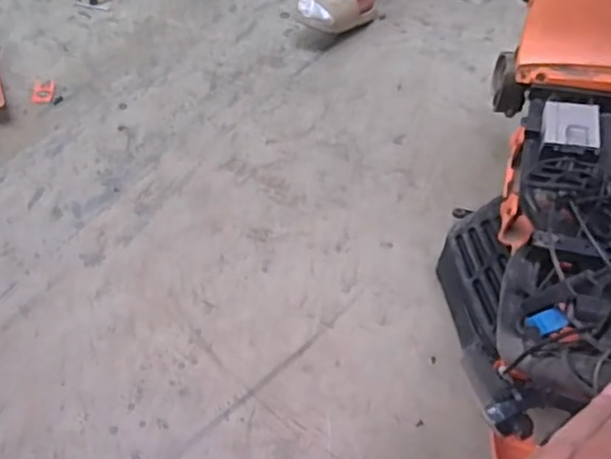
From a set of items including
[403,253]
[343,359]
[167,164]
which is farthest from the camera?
[167,164]

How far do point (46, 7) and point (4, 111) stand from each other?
0.442 metres

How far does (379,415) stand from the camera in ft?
2.958

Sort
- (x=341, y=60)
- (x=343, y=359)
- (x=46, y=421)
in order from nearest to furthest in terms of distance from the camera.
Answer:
(x=46, y=421) → (x=343, y=359) → (x=341, y=60)

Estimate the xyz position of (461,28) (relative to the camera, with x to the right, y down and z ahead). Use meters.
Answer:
(0.384, -0.506, 1.614)

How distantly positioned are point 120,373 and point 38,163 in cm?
56.8

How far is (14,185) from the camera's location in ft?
3.794

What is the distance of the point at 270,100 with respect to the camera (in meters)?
1.399

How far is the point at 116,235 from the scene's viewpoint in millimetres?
1093

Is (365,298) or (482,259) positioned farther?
(365,298)

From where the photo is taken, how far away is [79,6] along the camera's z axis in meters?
1.603

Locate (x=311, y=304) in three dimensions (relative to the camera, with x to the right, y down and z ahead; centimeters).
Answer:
(0.8, 13.6, 102.4)

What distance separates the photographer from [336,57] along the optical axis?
60.40 inches

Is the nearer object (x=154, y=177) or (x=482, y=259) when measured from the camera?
(x=482, y=259)

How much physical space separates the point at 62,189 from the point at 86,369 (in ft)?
1.459

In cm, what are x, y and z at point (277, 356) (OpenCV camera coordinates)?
(-4.9, 21.6, 95.2)

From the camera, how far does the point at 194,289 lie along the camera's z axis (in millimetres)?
1030

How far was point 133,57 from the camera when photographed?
4.871ft

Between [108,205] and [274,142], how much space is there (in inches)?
15.72

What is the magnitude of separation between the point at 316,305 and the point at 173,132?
564 millimetres

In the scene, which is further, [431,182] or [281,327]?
[431,182]

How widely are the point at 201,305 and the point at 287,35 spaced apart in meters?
0.875

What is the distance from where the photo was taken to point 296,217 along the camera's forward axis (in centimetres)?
116.5
